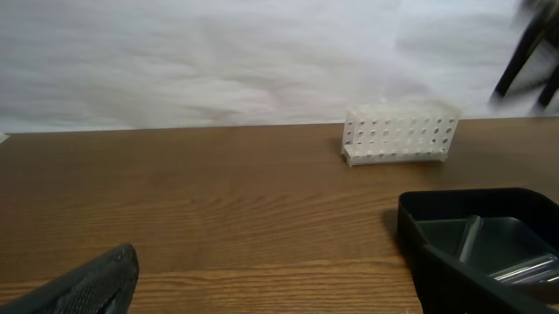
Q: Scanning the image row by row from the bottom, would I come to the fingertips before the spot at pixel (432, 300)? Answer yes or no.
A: No.
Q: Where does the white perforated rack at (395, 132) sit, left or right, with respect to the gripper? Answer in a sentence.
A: With the gripper as reference, the white perforated rack at (395, 132) sits to the right.
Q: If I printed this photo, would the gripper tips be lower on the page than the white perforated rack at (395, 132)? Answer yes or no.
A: Yes.
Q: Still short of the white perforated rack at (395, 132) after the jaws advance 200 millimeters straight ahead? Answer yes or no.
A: yes
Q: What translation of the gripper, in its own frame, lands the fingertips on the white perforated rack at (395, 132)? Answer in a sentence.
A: Using the gripper's own axes, the move from the fingertips to the white perforated rack at (395, 132) is 188 millimeters to the right, 92 millimeters down and 367 millimeters forward.
